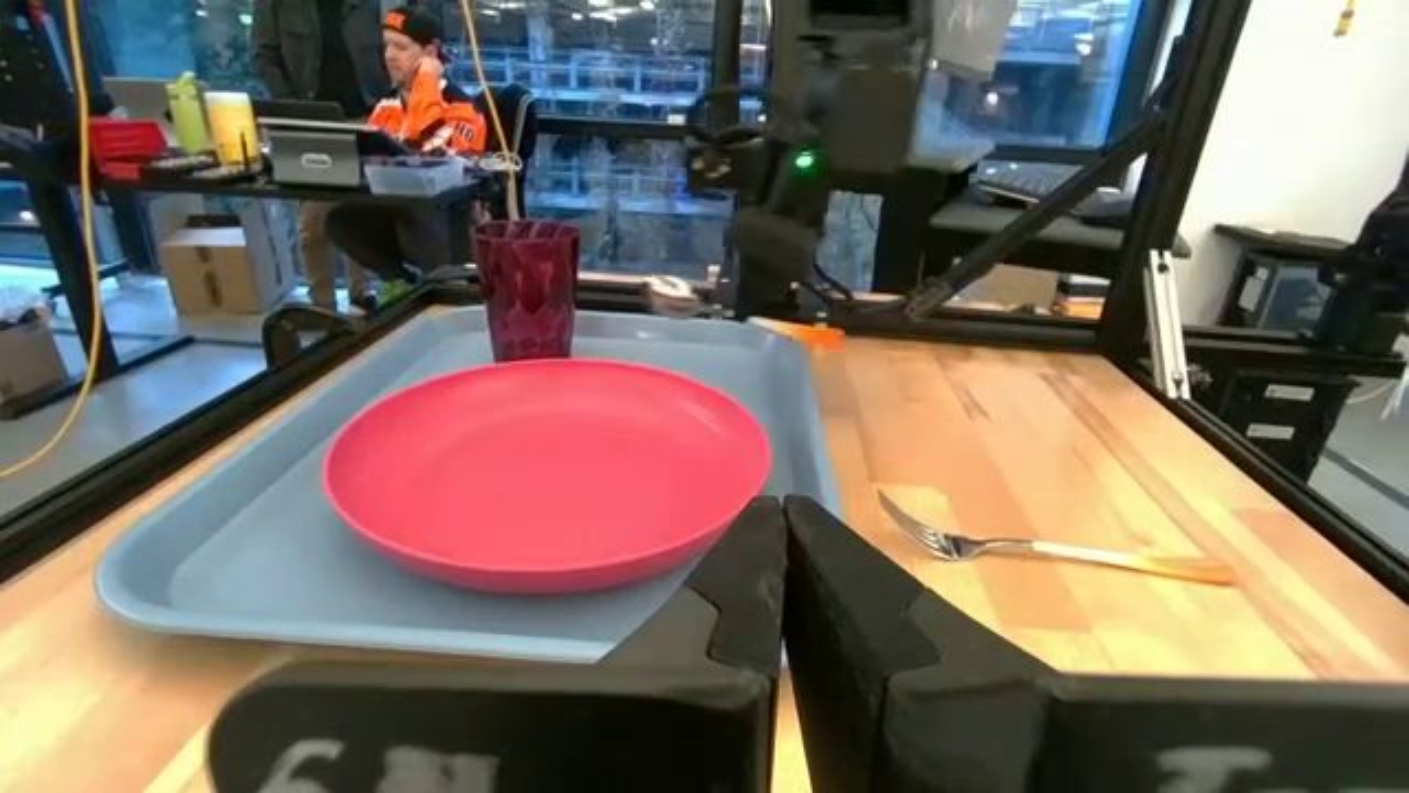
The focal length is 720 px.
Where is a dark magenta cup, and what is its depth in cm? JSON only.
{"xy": [525, 250], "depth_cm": 57.8}
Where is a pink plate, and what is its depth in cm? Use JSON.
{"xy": [536, 474], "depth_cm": 46.0}
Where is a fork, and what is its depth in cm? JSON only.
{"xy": [952, 547], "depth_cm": 42.0}
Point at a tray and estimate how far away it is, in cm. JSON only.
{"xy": [243, 565], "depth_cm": 36.3}
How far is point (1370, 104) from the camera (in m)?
2.390
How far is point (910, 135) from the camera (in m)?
0.441
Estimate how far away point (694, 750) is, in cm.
3.6
